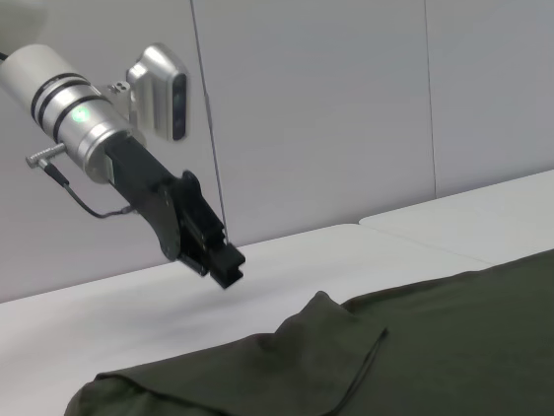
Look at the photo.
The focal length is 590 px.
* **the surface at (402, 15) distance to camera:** 37 inches
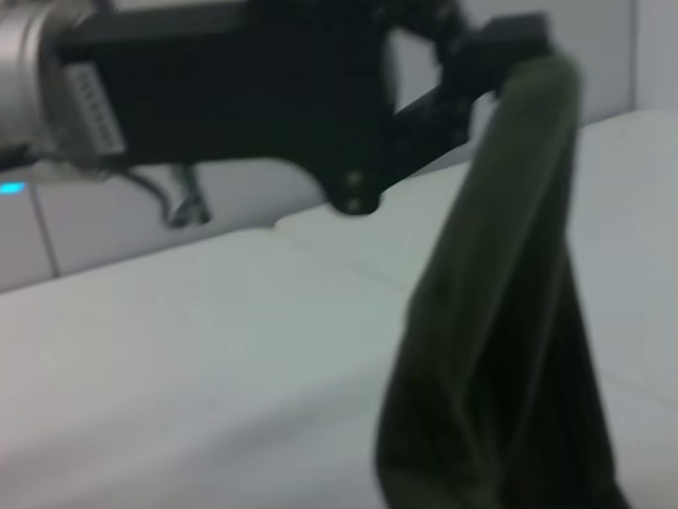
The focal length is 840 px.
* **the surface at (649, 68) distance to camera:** 43 inches
